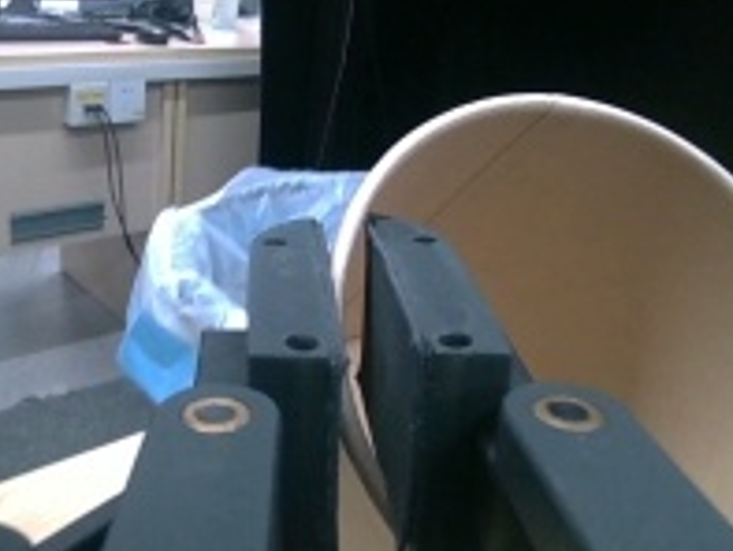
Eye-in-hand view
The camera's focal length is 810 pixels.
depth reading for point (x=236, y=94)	1.8 m.
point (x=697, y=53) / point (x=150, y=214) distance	1.1 m.
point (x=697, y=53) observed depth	1.2 m.
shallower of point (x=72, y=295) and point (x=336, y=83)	Point (x=336, y=83).
